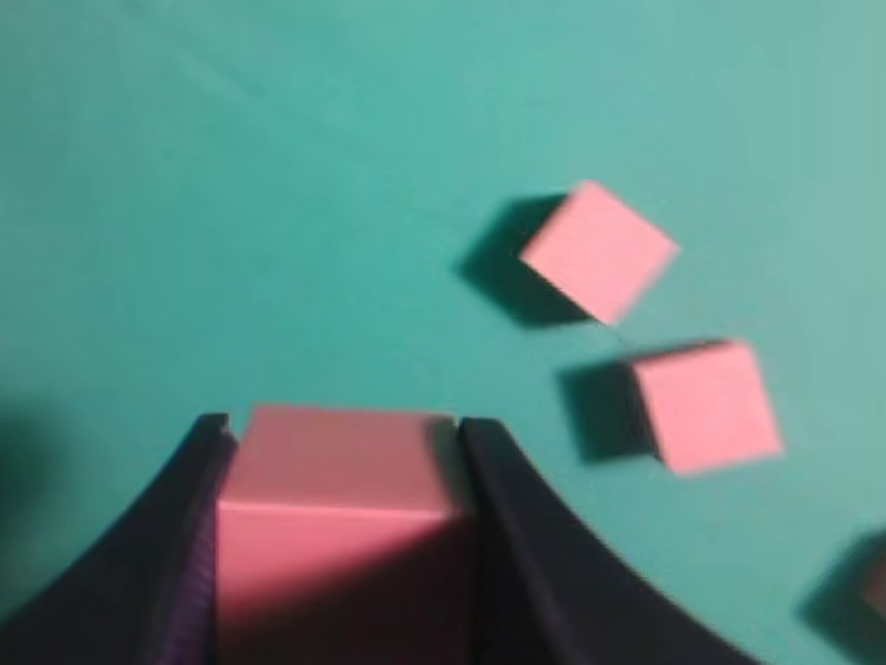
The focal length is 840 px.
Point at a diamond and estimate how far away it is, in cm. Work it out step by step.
Position in the image: (600, 250)
Endpoints: (552, 213), (643, 290)
Size in the image = √((643 - 552)² + (290 - 213)²) = 119 px
Real size ≈ 3.2 cm
Depth = focal length · real size / size in the image = 840 · 3.2 / 119 = 22.6 cm
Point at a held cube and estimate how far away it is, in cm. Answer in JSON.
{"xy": [338, 510], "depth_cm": 9.2}
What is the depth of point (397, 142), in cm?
27.5
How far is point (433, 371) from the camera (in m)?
0.270
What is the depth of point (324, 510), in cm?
9.2
